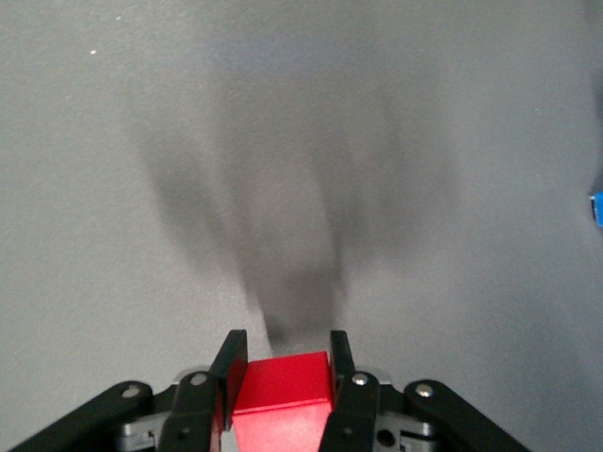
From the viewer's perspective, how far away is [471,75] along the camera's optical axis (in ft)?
0.553

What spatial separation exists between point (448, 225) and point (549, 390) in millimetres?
114

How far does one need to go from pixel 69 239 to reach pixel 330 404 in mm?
141

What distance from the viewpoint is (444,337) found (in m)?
0.191

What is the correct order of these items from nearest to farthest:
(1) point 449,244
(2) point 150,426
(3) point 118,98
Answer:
(2) point 150,426 < (3) point 118,98 < (1) point 449,244

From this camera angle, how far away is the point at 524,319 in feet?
0.629

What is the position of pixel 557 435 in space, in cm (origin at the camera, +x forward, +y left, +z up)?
(20.5, -14.4, -11.8)

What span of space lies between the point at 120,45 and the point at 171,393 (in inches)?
5.69

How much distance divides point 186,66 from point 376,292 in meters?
0.139

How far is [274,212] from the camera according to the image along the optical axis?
0.573 feet

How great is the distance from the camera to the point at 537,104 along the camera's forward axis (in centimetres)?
17.2

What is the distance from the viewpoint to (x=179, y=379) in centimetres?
12.2

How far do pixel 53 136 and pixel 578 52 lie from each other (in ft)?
0.804

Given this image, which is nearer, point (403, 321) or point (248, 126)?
point (248, 126)

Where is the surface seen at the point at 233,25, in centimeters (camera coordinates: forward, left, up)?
(15.9, 3.1, 8.9)

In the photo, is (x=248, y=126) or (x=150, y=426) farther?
(x=248, y=126)

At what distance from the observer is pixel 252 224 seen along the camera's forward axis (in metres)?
0.175

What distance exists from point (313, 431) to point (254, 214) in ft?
0.312

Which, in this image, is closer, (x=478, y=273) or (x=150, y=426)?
(x=150, y=426)

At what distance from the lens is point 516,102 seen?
17.2 centimetres

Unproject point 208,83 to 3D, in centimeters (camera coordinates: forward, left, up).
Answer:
(16.3, 4.3, 6.5)

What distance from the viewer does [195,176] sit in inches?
6.68

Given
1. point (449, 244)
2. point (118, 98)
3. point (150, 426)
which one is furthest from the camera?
point (449, 244)
